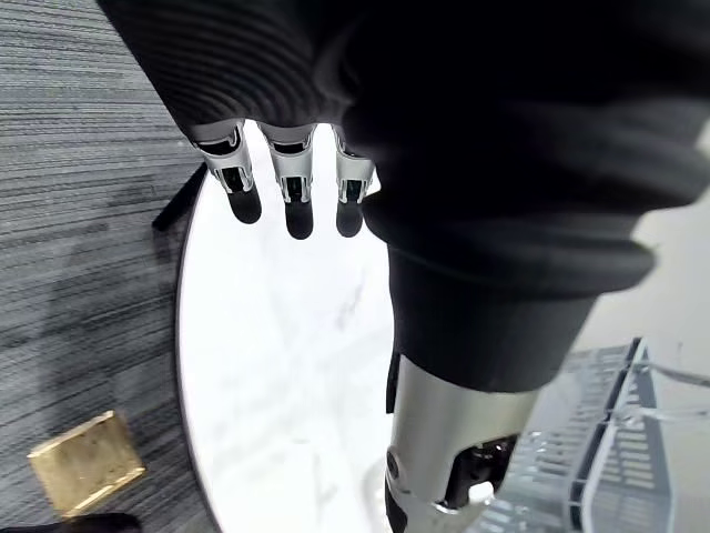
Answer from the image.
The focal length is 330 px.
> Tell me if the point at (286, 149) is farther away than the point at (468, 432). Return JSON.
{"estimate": true}
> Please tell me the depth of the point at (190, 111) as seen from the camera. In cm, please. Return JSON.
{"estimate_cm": 8.8}
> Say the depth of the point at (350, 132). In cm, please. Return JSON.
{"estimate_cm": 6.8}
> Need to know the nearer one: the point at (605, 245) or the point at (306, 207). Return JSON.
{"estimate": "point at (605, 245)"}
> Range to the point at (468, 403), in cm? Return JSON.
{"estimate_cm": 6.1}
